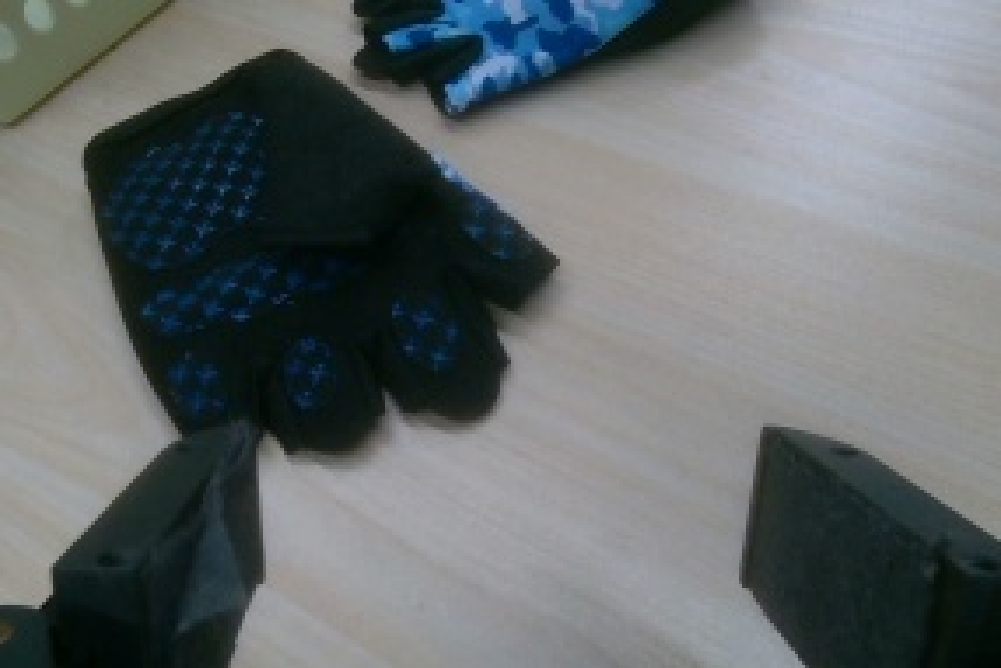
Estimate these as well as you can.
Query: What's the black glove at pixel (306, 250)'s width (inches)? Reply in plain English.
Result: The black glove at pixel (306, 250) is roughly 3.3 inches across.
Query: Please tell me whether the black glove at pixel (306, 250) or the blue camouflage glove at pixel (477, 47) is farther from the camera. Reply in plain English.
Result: Measured from the camera, the farther of the black glove at pixel (306, 250) and the blue camouflage glove at pixel (477, 47) is the blue camouflage glove.
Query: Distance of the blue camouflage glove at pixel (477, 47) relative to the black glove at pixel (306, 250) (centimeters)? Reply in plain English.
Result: The 3D distance between the black glove at pixel (306, 250) and the blue camouflage glove at pixel (477, 47) comes to 8.3 centimeters.
